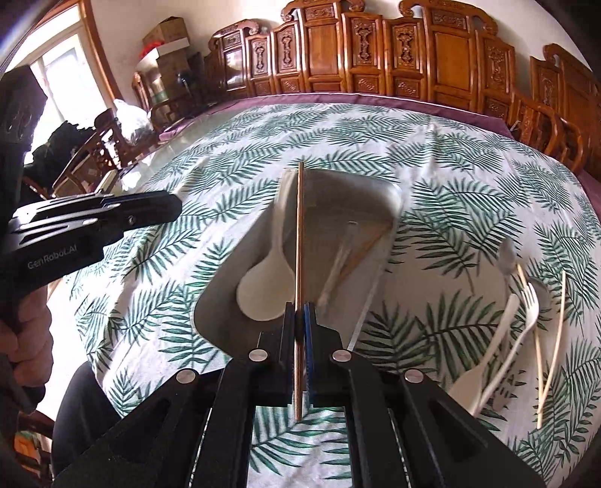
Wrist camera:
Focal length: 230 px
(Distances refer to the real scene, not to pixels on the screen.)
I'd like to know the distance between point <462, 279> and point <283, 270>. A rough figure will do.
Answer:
18 centimetres
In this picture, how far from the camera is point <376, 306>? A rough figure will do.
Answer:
20 centimetres
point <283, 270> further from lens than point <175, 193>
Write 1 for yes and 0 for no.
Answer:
0
